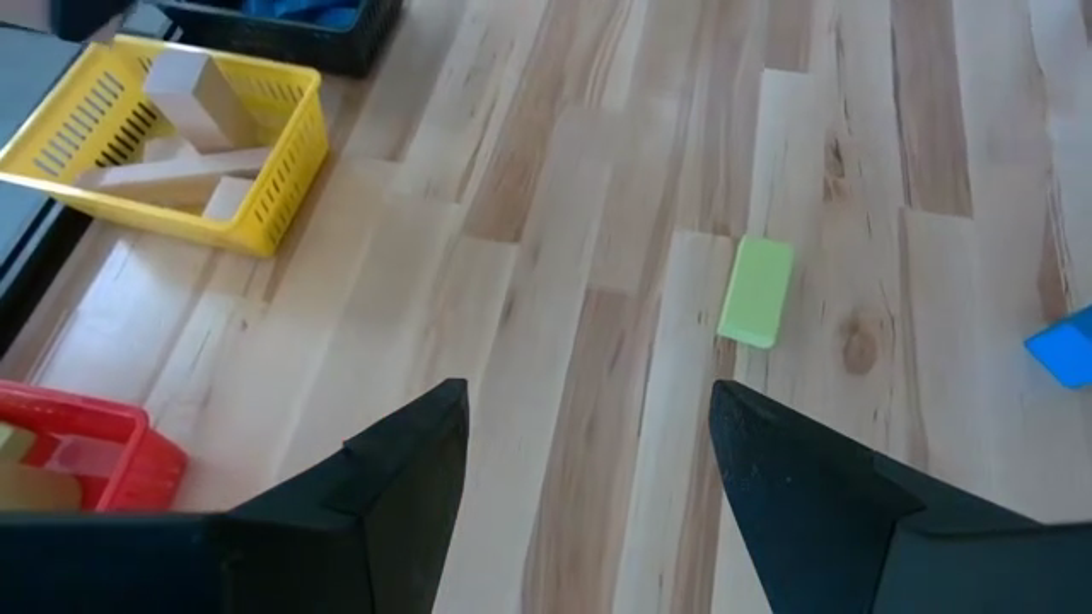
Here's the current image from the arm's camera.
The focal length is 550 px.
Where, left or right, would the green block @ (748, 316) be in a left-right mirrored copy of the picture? Left
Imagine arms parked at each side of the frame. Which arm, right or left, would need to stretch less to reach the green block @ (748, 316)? Right
